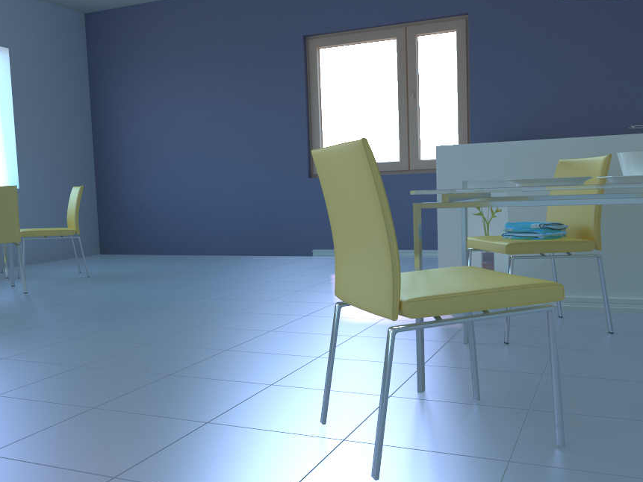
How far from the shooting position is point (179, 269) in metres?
5.37

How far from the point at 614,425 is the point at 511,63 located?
13.5ft

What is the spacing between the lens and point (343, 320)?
3.04 metres

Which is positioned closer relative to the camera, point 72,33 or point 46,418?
point 46,418

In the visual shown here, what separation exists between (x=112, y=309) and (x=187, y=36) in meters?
3.67

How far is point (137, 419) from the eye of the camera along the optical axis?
70.5 inches

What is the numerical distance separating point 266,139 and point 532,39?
245 cm

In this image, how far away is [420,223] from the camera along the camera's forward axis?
190 centimetres

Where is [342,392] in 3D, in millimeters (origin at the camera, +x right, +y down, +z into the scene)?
(62, 450, 1956)

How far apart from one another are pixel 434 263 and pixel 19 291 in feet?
9.75

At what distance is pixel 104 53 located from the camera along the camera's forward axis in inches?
269

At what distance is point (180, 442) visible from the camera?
5.30 feet

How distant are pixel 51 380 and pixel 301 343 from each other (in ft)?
3.00

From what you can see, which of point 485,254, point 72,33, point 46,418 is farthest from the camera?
point 72,33

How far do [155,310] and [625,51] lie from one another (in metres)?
3.83

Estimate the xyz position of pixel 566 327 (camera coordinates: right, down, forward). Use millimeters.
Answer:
(1014, 357, 2724)

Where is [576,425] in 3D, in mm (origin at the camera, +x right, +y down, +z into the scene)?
(630, 456, 1619)

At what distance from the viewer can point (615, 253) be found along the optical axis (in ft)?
9.80

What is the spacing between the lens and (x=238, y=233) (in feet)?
20.9

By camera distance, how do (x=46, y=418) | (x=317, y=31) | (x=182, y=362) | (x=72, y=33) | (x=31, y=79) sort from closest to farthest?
(x=46, y=418) → (x=182, y=362) → (x=317, y=31) → (x=31, y=79) → (x=72, y=33)

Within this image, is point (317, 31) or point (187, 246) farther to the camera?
point (187, 246)

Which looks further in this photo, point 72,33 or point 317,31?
point 72,33

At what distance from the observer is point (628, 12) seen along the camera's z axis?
484 cm
